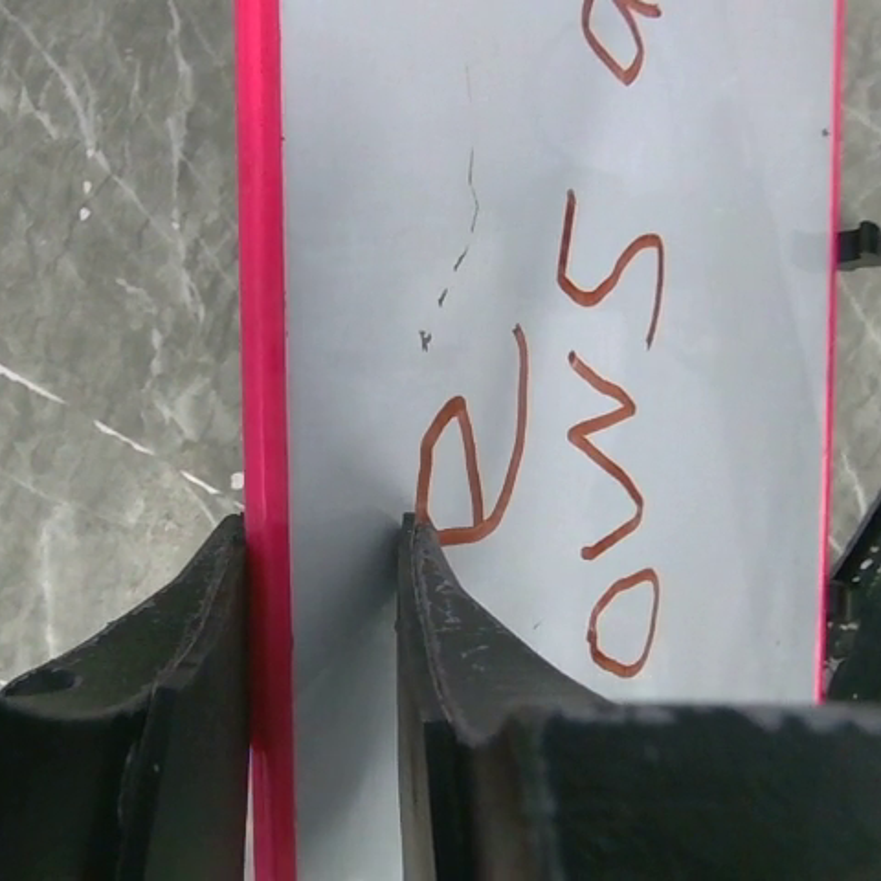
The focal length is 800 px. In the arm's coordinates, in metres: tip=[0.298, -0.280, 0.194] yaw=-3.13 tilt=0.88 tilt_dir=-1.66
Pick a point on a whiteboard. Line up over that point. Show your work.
Whiteboard: at (562, 156)
Spot straight below the gripper: (336, 538)
Offset right in the picture ≈ 0.054 m
Offset up in the picture ≈ 0.084 m
Picture right, in the arm's axes = (cos(yaw), sin(yaw)) = (cos(-3.13), sin(-3.13)) = (-1.000, -0.012)
Picture up, in the arm's axes = (-sin(yaw), cos(yaw)) = (0.012, -1.000)
Move = offset right · picture right + offset up · picture up = 0.054 · (-1.000, -0.012) + 0.084 · (0.012, -1.000) = (-0.053, -0.085) m
New position = tip + move = (0.298, -0.280) + (-0.053, -0.085) = (0.245, -0.365) m
Distance to move = √((-0.053)² + (-0.085)²) = 0.100 m
Lined up already (within 0.02 m)? 0.100 ≥ 0.02, so no
